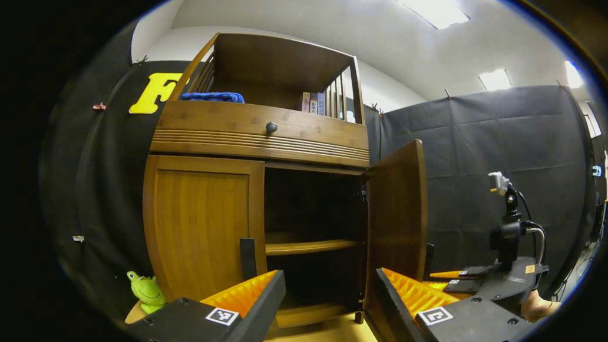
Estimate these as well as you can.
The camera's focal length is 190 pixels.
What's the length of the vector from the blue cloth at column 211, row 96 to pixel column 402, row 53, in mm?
2313 mm
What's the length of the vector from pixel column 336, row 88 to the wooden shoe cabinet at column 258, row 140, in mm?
585 mm
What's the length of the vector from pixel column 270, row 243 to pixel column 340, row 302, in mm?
356 mm
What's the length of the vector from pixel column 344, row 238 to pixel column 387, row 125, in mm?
1193 mm
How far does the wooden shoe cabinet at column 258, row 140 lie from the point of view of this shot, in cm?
42.2 cm
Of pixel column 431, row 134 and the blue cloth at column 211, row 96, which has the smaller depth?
the blue cloth at column 211, row 96
